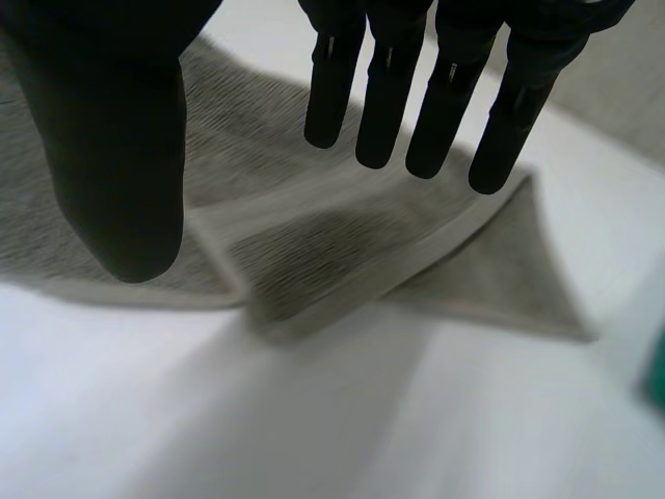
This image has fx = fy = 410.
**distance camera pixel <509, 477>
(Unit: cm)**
Roughly 19.2 centimetres.

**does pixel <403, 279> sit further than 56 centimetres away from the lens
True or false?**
false

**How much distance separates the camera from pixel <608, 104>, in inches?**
21.3 inches from the camera.

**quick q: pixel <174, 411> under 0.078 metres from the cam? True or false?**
false

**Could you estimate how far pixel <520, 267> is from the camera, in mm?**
Pixel <520, 267> sits about 286 millimetres away.

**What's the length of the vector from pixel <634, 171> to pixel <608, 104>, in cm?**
Roughly 10.4 centimetres in a straight line.

